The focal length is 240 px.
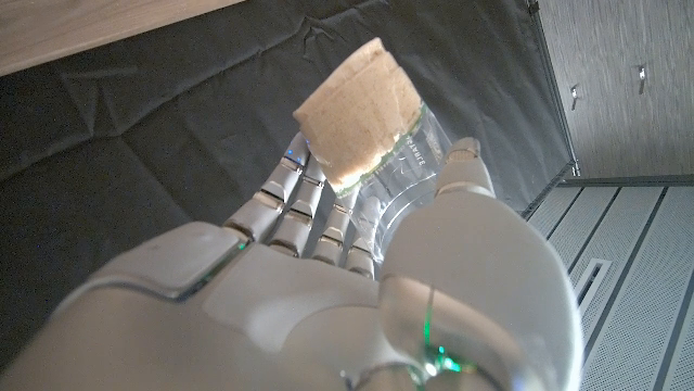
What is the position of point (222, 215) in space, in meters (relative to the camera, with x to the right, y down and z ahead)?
(-0.250, 0.021, 0.469)

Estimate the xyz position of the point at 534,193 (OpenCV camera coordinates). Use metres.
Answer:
(0.679, -0.035, 0.894)

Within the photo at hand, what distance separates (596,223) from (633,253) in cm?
31.2

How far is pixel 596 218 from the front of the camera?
159.4 cm

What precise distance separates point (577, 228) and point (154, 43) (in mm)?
2240

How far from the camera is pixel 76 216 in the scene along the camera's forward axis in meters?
0.384

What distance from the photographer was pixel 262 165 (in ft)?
1.620

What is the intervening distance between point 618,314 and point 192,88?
1.798 metres

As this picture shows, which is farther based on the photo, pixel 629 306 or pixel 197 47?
pixel 629 306

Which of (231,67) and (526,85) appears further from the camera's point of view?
(526,85)

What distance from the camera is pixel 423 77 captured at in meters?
0.654

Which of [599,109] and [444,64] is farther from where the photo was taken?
[599,109]

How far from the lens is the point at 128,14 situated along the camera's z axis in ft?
1.119

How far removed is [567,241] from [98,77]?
2.210m

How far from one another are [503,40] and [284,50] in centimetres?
72.6

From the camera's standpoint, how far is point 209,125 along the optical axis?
449mm

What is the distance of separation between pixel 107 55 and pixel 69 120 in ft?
0.356

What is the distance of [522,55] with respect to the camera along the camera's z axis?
82.8cm

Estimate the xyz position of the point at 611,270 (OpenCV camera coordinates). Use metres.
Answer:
(1.386, 0.330, 1.285)

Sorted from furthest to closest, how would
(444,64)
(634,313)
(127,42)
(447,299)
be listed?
(634,313), (444,64), (127,42), (447,299)

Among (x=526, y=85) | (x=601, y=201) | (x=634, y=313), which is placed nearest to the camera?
(x=526, y=85)

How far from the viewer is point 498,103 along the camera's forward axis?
789 mm

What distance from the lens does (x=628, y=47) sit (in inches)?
54.00
